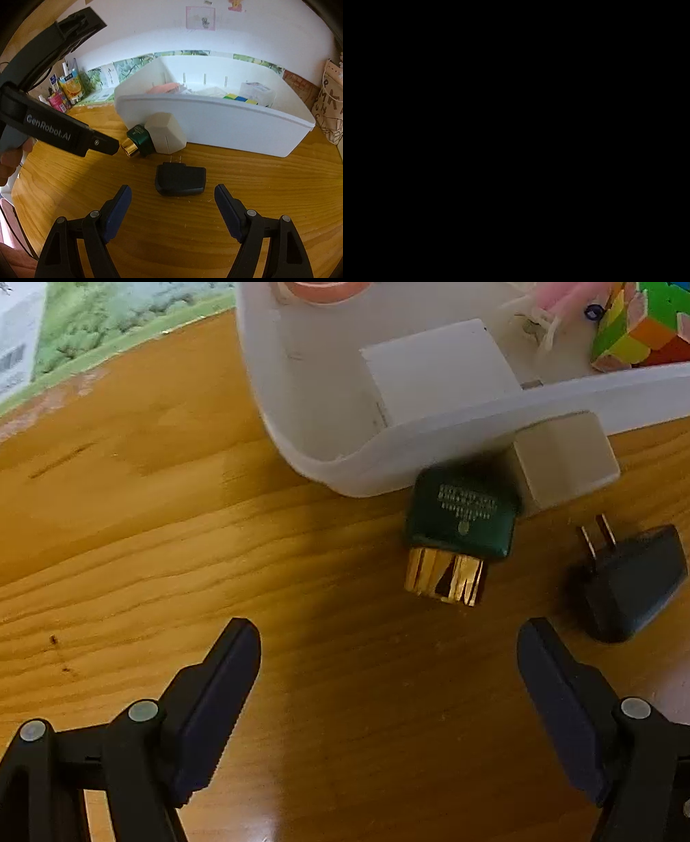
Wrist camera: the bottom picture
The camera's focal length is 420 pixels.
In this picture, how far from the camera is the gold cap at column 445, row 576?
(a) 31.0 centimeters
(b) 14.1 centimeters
(b) 14.1 centimeters
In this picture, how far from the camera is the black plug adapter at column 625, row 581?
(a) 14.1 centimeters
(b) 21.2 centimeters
(a) 14.1 centimeters
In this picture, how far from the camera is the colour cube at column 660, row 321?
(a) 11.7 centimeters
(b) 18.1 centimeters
(a) 11.7 centimeters
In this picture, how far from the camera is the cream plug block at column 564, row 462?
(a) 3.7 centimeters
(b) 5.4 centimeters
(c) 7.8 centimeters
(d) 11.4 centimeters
(d) 11.4 centimeters
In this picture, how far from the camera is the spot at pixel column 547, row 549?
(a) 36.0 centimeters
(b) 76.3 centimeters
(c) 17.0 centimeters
(c) 17.0 centimeters
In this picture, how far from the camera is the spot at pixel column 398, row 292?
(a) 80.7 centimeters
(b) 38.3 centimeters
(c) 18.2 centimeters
(c) 18.2 centimeters
